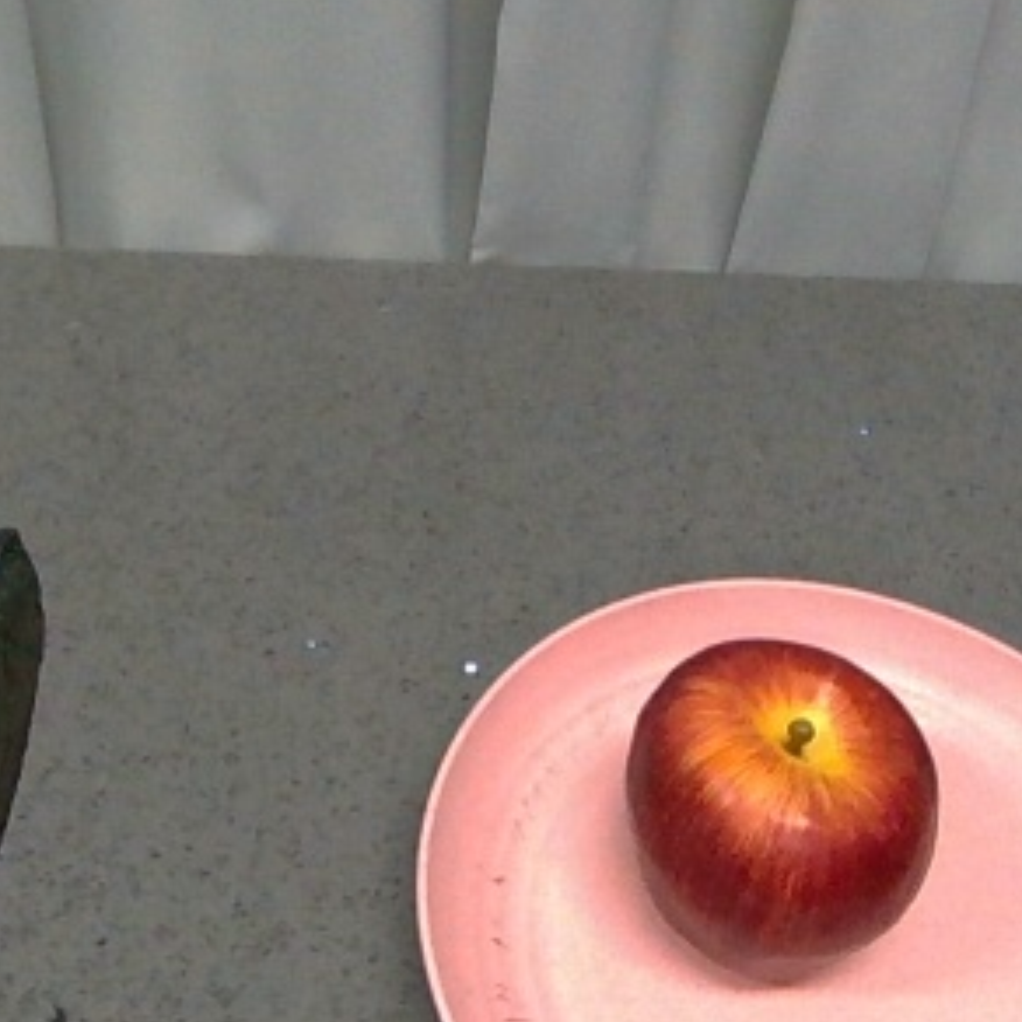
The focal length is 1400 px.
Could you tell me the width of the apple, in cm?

about 7.7 cm

